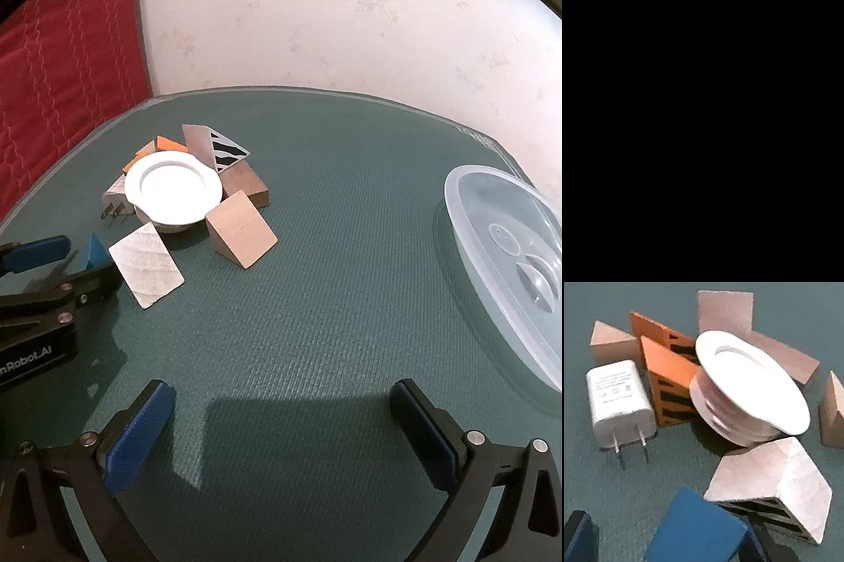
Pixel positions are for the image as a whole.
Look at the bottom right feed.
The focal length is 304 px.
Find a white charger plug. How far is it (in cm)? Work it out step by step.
Pixel: (619, 404)
Endpoints: (591, 414), (649, 399)
Size in the image = sqrt((649 - 591)^2 + (414 - 399)^2) = 60 px
Real size: about 2.9 cm
Distance from the camera = focal length * real size / size in the image = 304 * 2.9 / 60 = 14.7 cm
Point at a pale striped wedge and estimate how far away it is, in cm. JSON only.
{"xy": [771, 493], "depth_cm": 10.4}
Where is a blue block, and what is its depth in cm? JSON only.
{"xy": [693, 554], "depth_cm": 10.5}
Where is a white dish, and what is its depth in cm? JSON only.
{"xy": [748, 389], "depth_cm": 12.8}
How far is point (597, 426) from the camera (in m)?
0.142
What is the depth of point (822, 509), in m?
0.116
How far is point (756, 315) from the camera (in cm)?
22.3
